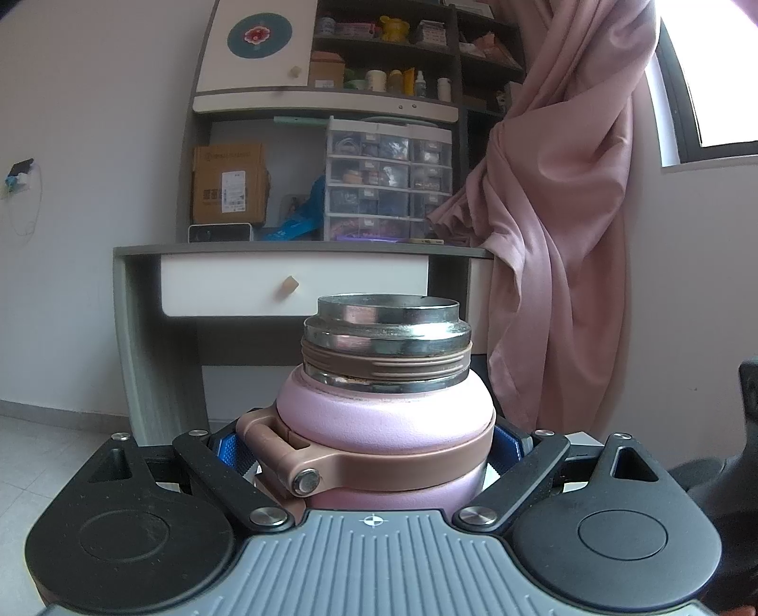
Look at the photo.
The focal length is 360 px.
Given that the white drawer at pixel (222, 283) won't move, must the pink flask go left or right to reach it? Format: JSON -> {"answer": "left"}
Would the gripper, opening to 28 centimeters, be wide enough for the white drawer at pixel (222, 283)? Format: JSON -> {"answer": true}
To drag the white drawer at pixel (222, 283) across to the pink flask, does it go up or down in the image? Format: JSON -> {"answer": "down"}
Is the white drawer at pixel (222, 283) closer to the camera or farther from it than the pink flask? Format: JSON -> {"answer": "farther"}
